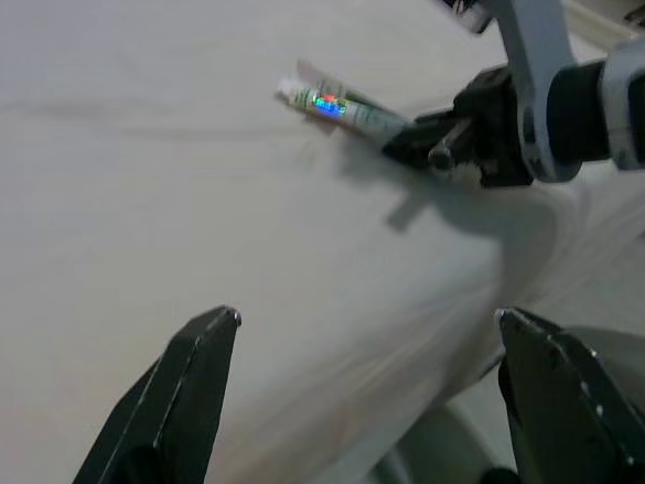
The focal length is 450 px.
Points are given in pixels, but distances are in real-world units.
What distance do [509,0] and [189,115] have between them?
207 mm

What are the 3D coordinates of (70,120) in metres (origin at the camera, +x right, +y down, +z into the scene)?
(-0.163, -0.078, 0.294)

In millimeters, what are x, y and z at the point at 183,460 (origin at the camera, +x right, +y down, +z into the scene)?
(-23, 36, 74)

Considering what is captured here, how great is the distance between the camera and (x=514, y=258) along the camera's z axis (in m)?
0.277

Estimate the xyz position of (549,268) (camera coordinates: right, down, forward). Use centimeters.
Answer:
(15.9, 1.9, 30.9)

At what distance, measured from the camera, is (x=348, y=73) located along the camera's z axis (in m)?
0.345

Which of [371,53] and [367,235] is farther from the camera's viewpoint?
[371,53]

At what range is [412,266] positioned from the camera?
25.2 cm

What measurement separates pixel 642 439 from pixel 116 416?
0.259 ft

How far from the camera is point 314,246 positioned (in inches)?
9.75

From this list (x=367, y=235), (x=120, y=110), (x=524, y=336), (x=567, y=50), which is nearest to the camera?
(x=524, y=336)

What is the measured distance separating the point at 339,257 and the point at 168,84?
186 millimetres

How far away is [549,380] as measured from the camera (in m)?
0.084

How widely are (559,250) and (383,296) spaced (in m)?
0.148

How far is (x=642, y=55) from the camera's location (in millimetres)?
178

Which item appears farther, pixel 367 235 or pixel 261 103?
pixel 261 103

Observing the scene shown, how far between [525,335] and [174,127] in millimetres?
262

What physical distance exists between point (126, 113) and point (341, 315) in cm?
20.0

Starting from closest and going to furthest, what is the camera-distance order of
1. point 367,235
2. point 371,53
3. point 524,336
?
1. point 524,336
2. point 367,235
3. point 371,53

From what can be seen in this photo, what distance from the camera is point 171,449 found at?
6.9cm

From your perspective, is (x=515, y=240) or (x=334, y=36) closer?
(x=515, y=240)

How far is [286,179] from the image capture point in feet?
0.904

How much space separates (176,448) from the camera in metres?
0.071
